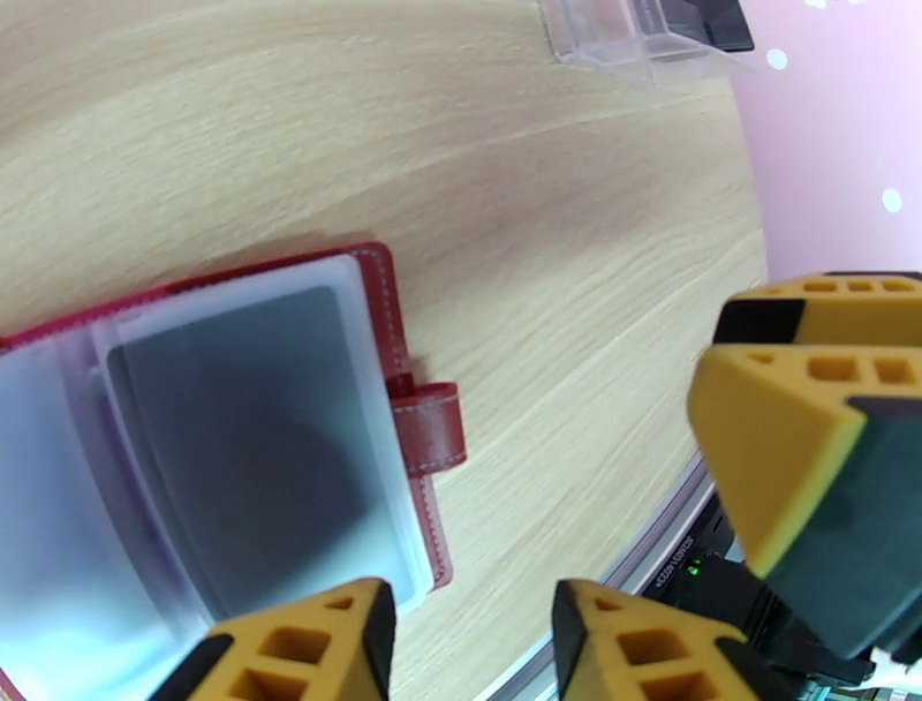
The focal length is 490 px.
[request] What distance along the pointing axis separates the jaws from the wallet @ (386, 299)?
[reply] 6.1 centimetres
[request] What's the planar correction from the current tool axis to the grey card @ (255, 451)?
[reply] left by 4.7 centimetres, up by 2.3 centimetres
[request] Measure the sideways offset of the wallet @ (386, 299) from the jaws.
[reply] left by 2.2 centimetres
